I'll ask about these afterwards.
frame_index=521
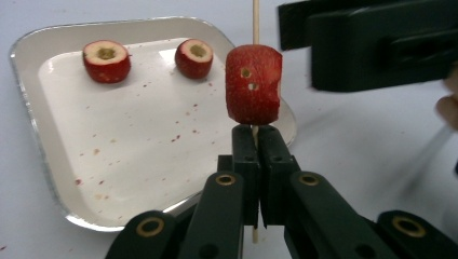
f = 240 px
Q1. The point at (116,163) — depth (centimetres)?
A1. 13.2

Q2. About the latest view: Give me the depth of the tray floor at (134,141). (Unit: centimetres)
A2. 14.3

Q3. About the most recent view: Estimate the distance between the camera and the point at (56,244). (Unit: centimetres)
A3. 10.6

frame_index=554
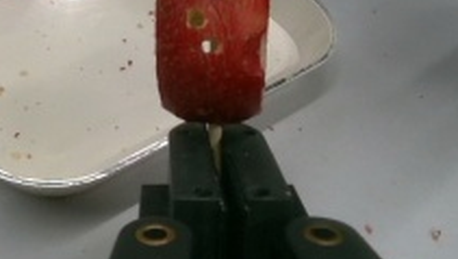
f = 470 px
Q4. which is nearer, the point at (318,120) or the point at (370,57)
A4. point at (318,120)

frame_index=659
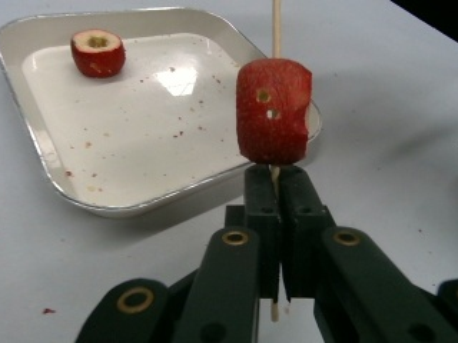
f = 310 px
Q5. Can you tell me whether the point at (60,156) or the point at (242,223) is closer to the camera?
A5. point at (242,223)

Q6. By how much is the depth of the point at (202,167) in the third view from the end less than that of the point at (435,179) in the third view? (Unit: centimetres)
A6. 5.5

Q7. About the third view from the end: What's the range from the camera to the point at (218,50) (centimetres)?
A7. 21.5

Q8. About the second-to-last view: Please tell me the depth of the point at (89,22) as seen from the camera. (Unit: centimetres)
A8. 18.1

